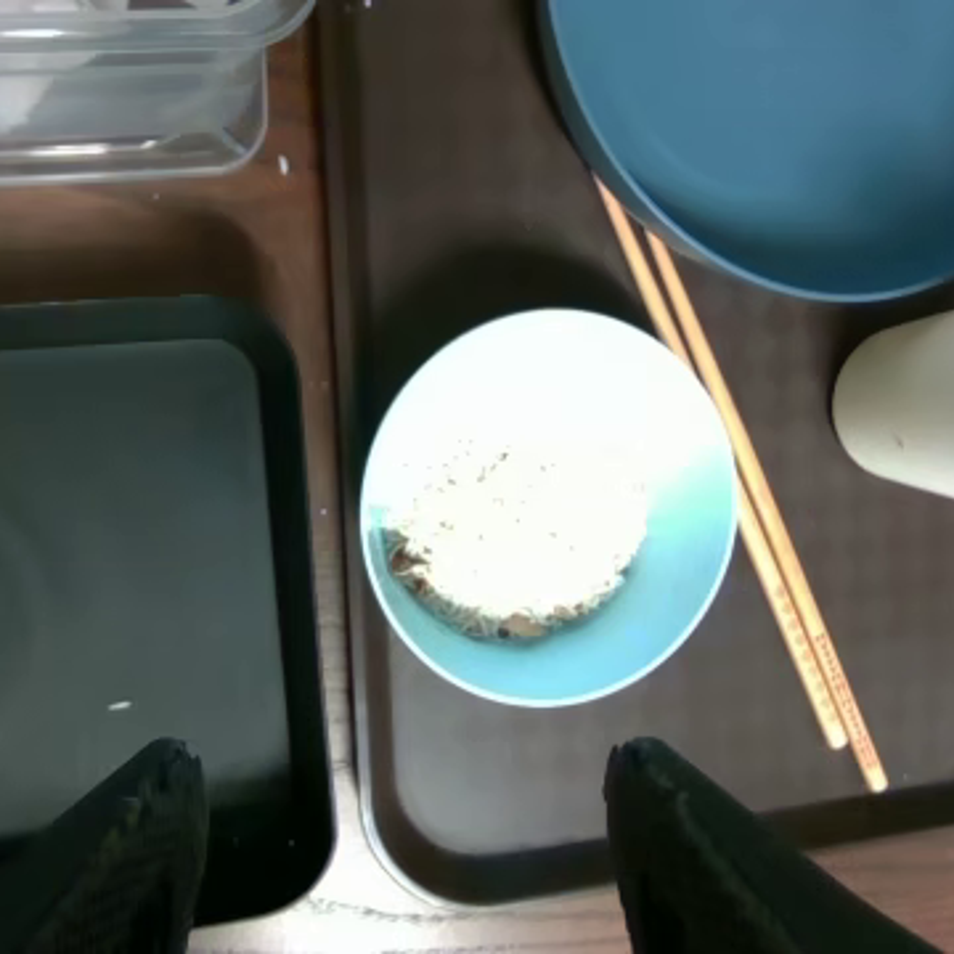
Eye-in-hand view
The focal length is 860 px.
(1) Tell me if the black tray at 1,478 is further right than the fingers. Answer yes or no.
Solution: no
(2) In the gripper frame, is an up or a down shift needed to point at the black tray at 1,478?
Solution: down
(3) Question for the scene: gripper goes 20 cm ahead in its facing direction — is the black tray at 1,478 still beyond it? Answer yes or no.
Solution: no
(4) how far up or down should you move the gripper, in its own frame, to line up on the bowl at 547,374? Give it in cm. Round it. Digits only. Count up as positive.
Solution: -2
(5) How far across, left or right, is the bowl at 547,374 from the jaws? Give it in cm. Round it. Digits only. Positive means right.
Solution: 5
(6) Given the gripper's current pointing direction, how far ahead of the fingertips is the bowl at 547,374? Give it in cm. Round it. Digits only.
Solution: 20
